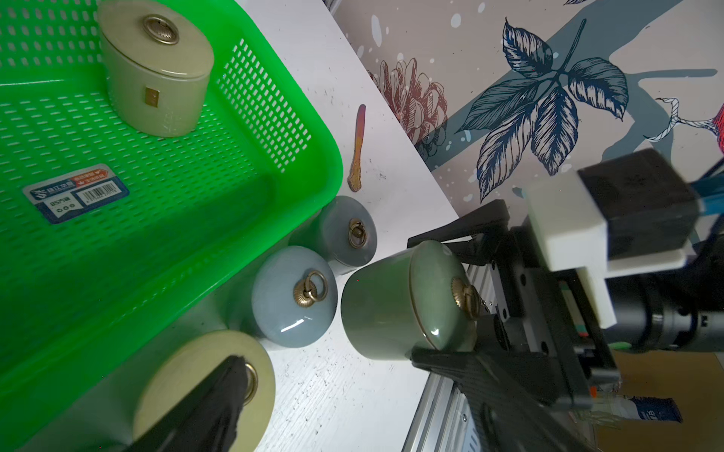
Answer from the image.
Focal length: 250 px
Is the dark green tea canister at [391, 305] nearer the camera than the surface at [164, 173] is? Return JSON.
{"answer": true}
What's the depth to the surface at [233, 158], in cm? Return JSON.
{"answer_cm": 31.8}
When you look at this picture and think about how far things are from the camera, which would you say is nearer, the surface at [120, 19] or the surface at [275, 91]? Return JSON.
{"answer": "surface at [120, 19]"}
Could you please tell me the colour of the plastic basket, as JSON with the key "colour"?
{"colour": "green"}
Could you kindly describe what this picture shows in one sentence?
A black robotic gripper holds a green lidded canister over a white table, beside other lidded canisters and a green plastic basket with a cream canister in it, with a leaf-and-flower patterned wall behind.
Depth-wise, the surface at [254, 132] or the surface at [471, 389]: which comes first? Return JSON.
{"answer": "surface at [471, 389]"}
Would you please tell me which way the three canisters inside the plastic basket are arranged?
Only one canister can be seen inside the basket, standing upright.
